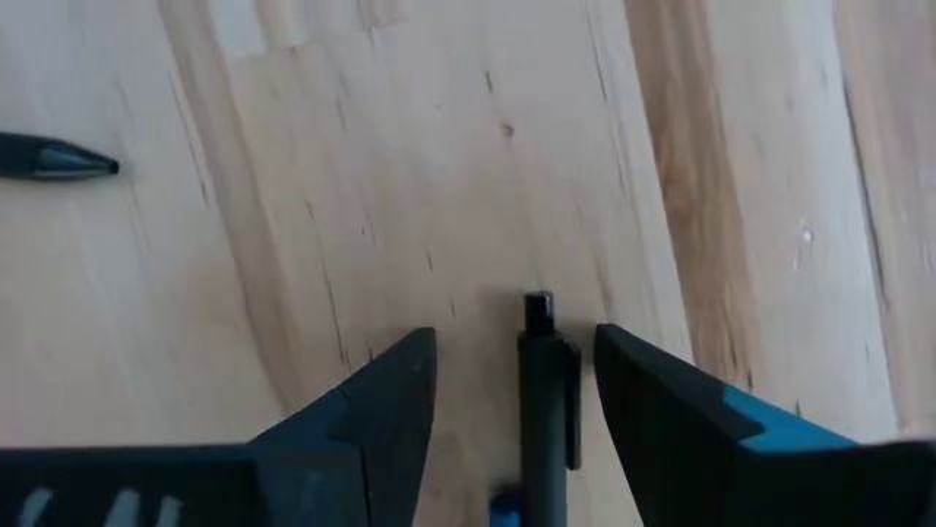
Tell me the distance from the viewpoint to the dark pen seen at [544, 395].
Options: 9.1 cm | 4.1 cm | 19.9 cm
9.1 cm
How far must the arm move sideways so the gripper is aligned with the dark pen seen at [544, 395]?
right 0.2 cm
